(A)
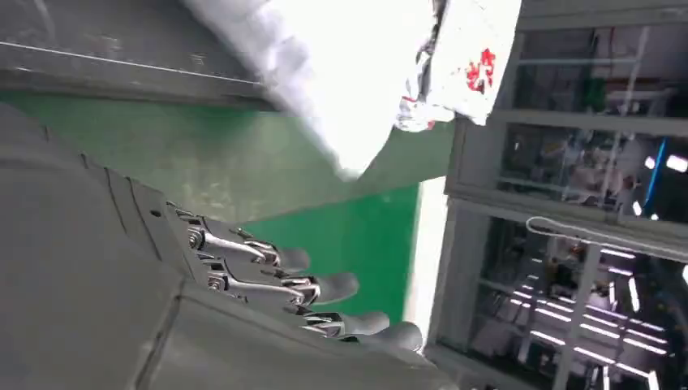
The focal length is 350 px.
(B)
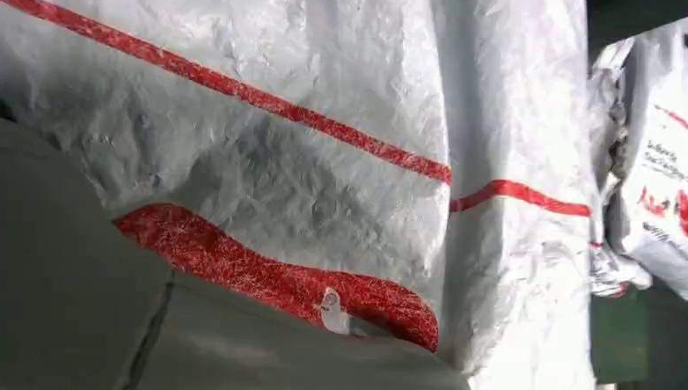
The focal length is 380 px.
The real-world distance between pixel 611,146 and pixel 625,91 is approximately 0.04 m.
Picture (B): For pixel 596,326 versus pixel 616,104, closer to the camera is pixel 616,104.
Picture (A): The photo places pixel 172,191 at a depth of 0.23 m.
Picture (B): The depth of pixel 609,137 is 0.24 m.
